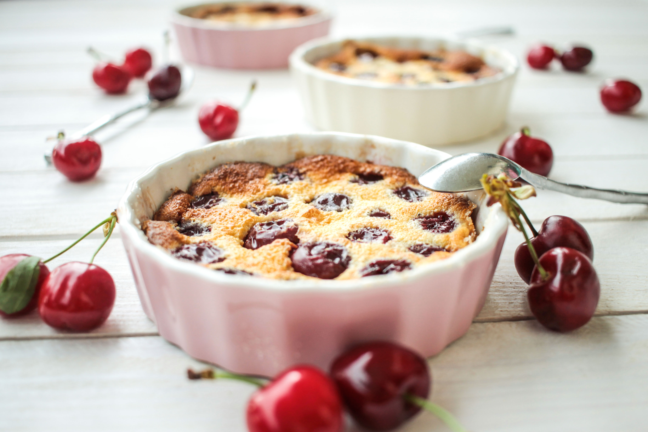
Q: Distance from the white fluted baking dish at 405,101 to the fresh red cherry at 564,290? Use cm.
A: 17.3 cm
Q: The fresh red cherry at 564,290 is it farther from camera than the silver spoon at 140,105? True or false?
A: False.
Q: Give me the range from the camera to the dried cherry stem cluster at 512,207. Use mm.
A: Its depth is about 279 mm.
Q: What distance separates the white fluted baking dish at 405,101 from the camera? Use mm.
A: About 424 mm from the camera.
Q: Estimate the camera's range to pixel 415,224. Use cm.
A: 30.5 cm, roughly.
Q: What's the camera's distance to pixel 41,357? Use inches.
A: I'd estimate 10.9 in.
